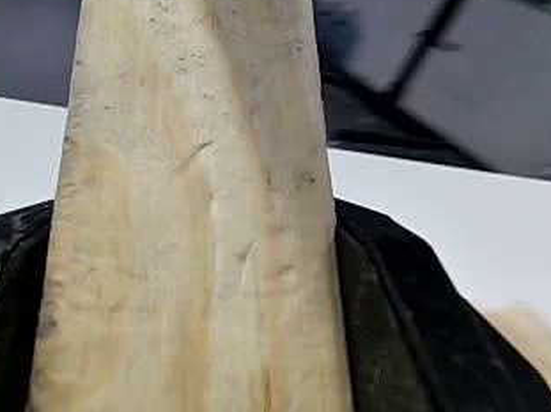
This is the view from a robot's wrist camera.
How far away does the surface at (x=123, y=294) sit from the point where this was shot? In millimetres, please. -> 68mm
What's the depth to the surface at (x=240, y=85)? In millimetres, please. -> 80mm
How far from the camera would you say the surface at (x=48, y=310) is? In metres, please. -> 0.066m
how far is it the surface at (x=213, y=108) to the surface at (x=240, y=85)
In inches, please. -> 0.2in
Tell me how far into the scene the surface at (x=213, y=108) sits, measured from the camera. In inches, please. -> 3.1in
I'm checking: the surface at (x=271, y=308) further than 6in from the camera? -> nope
